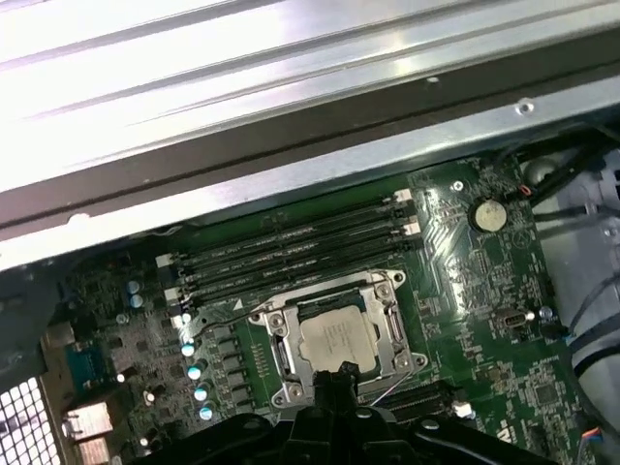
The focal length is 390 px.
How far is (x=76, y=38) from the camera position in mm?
255

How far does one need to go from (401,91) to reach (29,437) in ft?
0.768

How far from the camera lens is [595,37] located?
3.71 inches

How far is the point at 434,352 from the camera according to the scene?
0.815 ft

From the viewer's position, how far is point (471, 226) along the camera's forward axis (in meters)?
0.248

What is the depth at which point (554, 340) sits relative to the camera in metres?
0.250

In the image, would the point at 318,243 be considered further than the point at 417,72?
No

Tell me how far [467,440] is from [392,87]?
3.66 inches

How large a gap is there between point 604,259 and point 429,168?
0.141 m

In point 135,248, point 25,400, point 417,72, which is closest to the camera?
point 25,400

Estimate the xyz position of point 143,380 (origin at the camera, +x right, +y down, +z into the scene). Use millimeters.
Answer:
(-106, 91, 245)

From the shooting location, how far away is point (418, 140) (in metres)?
0.095

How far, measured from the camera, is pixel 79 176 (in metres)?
0.093

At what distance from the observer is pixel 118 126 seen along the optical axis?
0.260 meters

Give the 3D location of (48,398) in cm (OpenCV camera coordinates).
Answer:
(-14.3, 8.9, 20.9)

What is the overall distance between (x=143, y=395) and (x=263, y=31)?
9.98 inches

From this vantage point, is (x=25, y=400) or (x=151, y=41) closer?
(x=25, y=400)

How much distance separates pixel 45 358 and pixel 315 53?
0.828ft

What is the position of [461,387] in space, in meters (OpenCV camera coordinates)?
(0.093, 0.091, 0.232)

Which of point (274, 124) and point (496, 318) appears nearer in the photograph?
point (274, 124)

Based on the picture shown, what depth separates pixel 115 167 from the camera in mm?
93

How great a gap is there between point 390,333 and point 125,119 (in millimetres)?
226

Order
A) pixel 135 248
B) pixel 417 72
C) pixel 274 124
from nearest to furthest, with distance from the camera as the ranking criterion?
1. pixel 274 124
2. pixel 135 248
3. pixel 417 72
